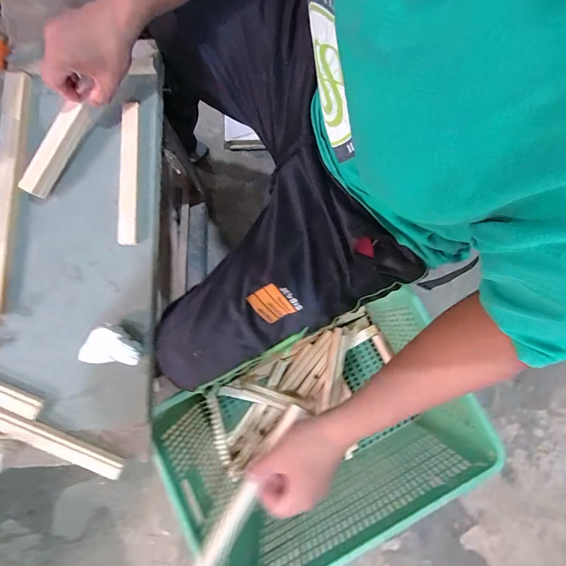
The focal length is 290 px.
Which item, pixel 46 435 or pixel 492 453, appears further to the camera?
pixel 492 453

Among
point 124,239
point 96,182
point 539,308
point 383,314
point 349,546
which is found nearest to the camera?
point 539,308

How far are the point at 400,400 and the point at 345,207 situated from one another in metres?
0.24

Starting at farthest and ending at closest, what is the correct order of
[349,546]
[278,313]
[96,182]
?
[349,546] → [96,182] → [278,313]

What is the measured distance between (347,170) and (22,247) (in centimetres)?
48.5

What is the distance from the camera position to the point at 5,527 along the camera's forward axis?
0.87 m

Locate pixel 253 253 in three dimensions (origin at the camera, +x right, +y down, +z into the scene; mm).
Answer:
(-42, -42, 421)

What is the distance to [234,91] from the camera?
0.48 metres

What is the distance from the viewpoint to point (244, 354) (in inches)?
15.80

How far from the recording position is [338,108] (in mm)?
313

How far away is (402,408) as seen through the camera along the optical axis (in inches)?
12.18

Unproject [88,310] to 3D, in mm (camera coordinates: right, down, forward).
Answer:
(-287, 41, 434)

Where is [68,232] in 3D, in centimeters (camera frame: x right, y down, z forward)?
(-33.6, -7.9, 46.0)

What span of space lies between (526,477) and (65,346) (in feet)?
3.86

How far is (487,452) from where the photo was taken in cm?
59.4

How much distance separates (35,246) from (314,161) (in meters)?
0.44

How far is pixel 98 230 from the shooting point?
463mm

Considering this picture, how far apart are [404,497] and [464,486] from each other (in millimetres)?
118

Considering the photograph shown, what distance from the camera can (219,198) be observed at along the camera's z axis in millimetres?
951

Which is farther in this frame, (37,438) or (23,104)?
(23,104)

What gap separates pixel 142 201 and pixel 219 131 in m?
0.64

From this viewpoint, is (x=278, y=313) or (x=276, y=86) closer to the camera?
(x=278, y=313)

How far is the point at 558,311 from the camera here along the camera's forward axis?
0.19m
